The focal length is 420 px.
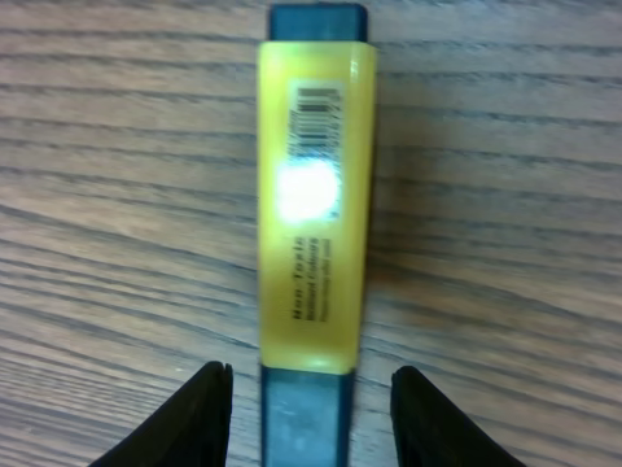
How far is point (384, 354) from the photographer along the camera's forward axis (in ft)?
0.376

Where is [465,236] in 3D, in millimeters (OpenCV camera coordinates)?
(38, 1, 104)

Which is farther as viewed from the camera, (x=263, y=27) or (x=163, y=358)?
(x=163, y=358)

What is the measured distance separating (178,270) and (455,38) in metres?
0.091

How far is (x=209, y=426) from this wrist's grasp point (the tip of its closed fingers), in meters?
0.026

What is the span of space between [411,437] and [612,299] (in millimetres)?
64

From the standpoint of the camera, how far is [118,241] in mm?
118

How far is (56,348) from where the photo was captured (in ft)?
0.428

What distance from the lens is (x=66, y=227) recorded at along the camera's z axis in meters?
0.120

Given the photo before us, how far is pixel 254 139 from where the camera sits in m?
0.106

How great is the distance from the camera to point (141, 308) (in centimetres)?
12.2

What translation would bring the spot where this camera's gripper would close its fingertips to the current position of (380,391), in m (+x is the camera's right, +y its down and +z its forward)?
(0.019, 0.010, 0.023)

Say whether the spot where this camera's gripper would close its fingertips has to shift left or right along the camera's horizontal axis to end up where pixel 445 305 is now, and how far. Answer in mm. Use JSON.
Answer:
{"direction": "right", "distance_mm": 34}

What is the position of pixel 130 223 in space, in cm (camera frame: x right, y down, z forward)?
(-5.0, -0.3, 11.6)

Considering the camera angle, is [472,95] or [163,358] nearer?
[472,95]

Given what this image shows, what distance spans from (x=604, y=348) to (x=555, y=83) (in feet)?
0.220

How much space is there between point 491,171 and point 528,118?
0.014 m

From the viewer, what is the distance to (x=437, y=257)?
0.348ft

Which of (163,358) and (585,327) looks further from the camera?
(163,358)

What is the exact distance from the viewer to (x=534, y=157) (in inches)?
3.82

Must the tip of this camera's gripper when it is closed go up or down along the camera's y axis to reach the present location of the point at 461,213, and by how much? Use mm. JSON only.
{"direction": "up", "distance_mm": 39}

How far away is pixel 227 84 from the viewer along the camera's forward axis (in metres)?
0.104

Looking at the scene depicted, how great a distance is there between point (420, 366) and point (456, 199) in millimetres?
46

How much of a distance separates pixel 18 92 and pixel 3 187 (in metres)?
0.027

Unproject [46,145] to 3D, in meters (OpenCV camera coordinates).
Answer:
(-0.072, -0.024, 0.115)
